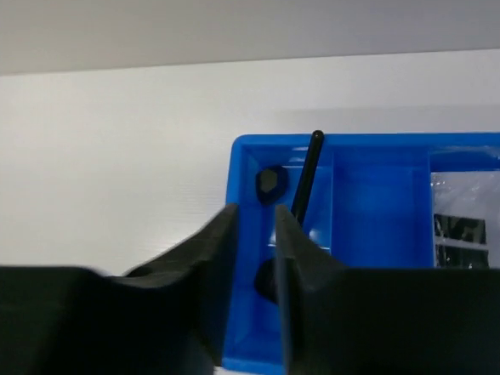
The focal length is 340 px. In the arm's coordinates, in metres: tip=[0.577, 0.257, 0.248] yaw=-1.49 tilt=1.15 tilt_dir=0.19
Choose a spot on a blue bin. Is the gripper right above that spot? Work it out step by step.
Blue bin: at (369, 213)
Going straight down, the gripper lands at: (313, 240)
Error right in the image ~ 0.059 m
Error up in the image ~ 0.026 m
Image right, in the arm's axes = (cos(yaw), sin(yaw)) = (cos(-1.49), sin(-1.49)) = (0.081, -0.997)
Image up, in the arm's axes = (-sin(yaw), cos(yaw)) = (0.997, 0.081)
Move = error right * image right + error up * image up = 0.059 * (0.081, -0.997) + 0.026 * (0.997, 0.081) = (0.031, -0.057) m
Goal = tip + move = (0.577, 0.257) + (0.031, -0.057) = (0.608, 0.200) m
Length of the move = sqrt(0.031**2 + (-0.057)**2) = 0.065 m
Lined up (within 0.02 m)? 0.065 >= 0.02, so no
